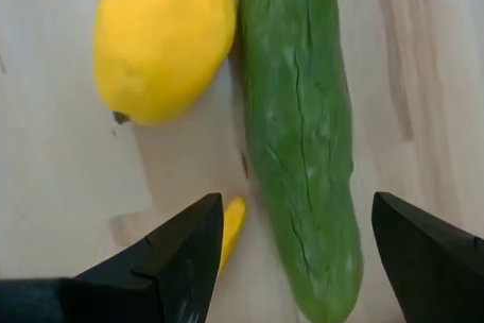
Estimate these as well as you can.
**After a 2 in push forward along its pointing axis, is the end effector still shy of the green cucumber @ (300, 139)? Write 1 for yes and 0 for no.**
0

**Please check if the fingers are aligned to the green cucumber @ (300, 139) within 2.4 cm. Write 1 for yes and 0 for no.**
1

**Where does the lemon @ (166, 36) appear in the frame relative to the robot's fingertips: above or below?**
above

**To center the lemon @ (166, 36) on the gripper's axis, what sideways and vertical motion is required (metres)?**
0.044 m left, then 0.051 m up

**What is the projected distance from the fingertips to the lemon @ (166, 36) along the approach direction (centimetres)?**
approx. 2.5 cm

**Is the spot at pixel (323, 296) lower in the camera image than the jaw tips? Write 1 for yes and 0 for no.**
1

